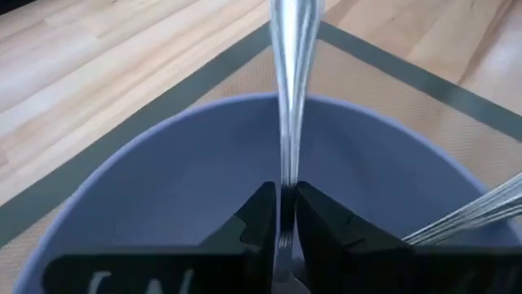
From the hand camera, give the metal utensil at (x=286, y=97)'s vertical offset from the gripper centerline. Measure in cm. Round it.
Answer:
Jog 4 centimetres up.
